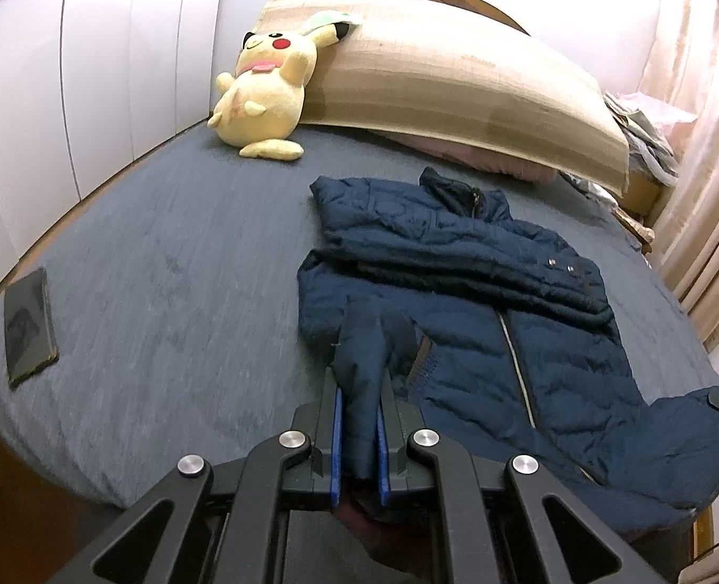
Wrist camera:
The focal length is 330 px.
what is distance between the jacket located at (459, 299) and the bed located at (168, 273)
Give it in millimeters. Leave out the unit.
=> 324
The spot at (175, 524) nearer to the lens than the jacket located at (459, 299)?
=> yes
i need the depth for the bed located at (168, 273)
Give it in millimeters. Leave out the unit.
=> 314
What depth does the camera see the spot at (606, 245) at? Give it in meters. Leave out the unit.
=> 0.672
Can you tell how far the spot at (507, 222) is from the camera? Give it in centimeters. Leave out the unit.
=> 49.8
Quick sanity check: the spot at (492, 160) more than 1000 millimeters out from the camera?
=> no
